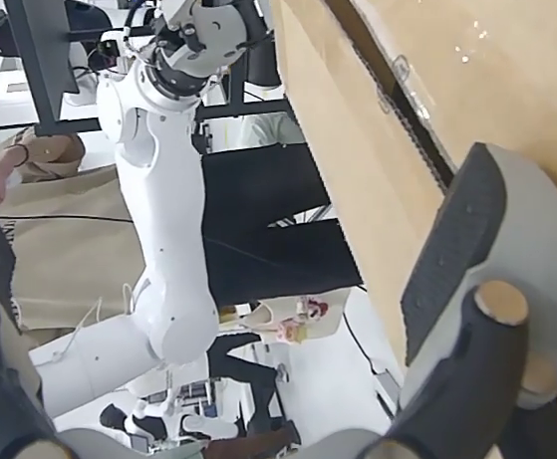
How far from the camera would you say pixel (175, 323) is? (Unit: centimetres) Roughly 62.5 centimetres.
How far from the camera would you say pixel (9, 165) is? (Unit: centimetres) Roughly 96.2 centimetres.
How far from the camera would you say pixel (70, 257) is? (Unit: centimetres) Roughly 93.9 centimetres.
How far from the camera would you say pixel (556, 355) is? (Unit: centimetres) Roughly 8.4 centimetres.
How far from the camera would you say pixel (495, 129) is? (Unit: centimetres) Roughly 11.5 centimetres.
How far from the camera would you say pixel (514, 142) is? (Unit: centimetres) Roughly 11.0 centimetres.
